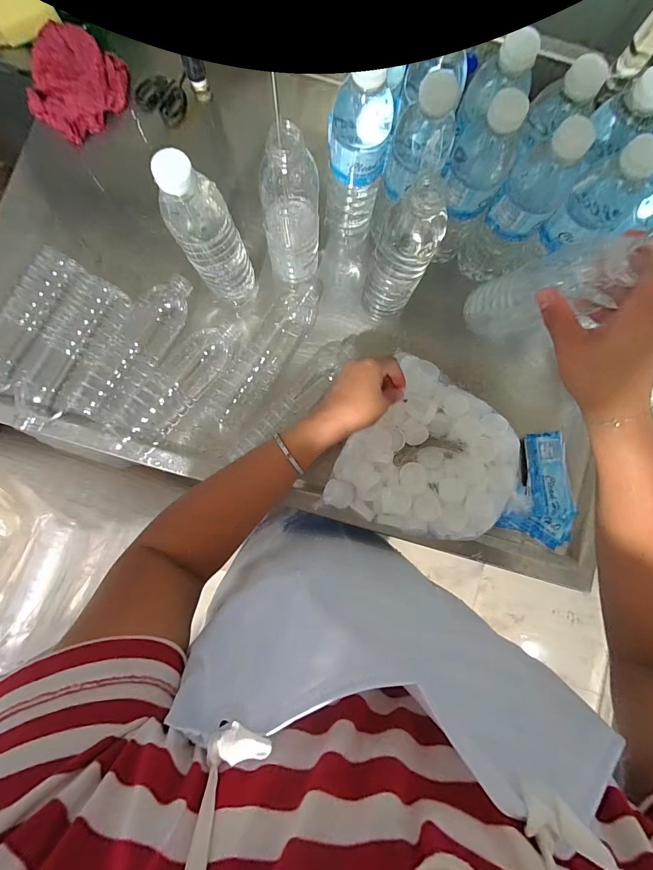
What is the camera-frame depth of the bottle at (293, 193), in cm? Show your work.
Edges: (289, 120), (289, 286)
Physical size parallel to the image plane ≈ 18.4 cm
Size in the image = 286 - 120 = 166 px
Focal length ≈ 370 px
Distance from the camera = focal length × physical size / size in the image = 370 × 18.4 / 166 = 41.0 cm
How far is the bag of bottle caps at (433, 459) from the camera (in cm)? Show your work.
Edges: (427, 361), (339, 509)
Physical size parallel to the image plane ≈ 21.6 cm
Size in the image = √((427 - 339)² + (509 - 361)²) = 172 px
Distance from the camera = focal length × physical size / size in the image = 370 × 21.6 / 172 = 46.5 cm
